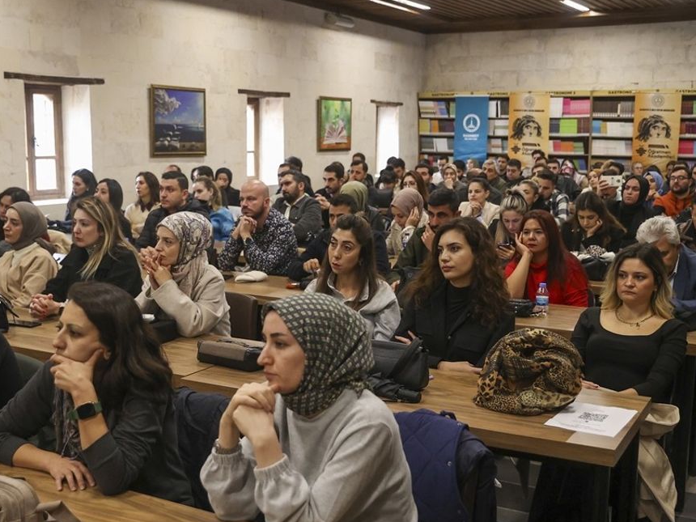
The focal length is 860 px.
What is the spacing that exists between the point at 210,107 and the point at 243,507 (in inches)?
397

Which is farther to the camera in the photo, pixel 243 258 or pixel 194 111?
pixel 194 111

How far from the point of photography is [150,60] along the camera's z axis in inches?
417

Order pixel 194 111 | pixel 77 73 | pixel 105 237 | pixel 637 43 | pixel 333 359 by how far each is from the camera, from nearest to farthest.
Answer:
pixel 333 359, pixel 105 237, pixel 77 73, pixel 194 111, pixel 637 43

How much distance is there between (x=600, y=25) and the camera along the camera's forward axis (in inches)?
613

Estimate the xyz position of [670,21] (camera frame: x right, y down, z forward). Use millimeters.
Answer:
(5543, -4118, 15008)

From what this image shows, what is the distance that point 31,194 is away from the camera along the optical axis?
30.8 ft

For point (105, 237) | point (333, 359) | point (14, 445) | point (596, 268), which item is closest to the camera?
point (333, 359)

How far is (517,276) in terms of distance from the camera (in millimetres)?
4777

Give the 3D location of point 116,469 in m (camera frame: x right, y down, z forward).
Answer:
(-0.59, 0.53, 2.19)

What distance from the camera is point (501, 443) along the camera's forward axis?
2.71 m

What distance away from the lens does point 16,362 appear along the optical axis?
2.85m

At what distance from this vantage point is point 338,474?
1.93m

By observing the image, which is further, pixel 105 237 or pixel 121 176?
pixel 121 176

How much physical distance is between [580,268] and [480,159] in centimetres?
1142

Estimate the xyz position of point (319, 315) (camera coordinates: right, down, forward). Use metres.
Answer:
(-0.07, 0.13, 2.01)

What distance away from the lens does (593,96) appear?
15.4 meters

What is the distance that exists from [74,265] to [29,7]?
5193 millimetres

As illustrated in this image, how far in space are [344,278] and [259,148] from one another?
9.20 m

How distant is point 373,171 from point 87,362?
13773 millimetres

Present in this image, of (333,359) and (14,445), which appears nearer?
(333,359)

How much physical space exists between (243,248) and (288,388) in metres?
4.45

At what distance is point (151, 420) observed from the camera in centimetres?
236
